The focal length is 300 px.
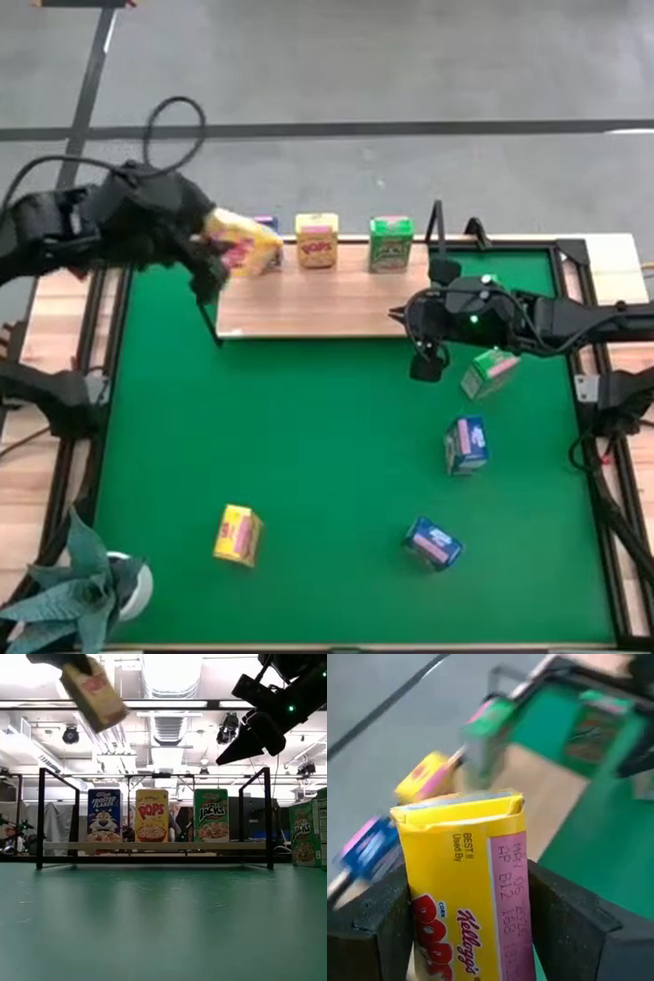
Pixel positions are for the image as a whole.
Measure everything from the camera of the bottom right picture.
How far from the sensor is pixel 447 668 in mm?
2023

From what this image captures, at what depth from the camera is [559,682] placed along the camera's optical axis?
28.00 inches

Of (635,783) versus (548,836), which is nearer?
(548,836)

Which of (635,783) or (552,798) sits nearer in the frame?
(552,798)

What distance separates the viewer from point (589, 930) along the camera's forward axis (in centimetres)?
6.7

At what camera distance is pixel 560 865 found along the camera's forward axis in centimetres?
49.1

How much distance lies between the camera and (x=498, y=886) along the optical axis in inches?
3.13

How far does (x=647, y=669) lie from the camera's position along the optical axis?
32.5 cm

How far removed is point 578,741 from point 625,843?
19.6 cm

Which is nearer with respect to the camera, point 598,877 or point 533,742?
point 598,877

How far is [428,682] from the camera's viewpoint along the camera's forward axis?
1.942m

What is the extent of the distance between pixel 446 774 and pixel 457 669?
75.91 inches

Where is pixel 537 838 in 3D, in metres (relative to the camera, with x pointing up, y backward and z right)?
(-0.032, -0.463, 0.068)

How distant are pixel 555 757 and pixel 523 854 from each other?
0.548m

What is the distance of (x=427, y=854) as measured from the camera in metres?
0.078

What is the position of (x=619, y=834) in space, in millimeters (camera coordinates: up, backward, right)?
(-30, -526, 211)

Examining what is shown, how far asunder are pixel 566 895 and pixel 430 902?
0.119ft
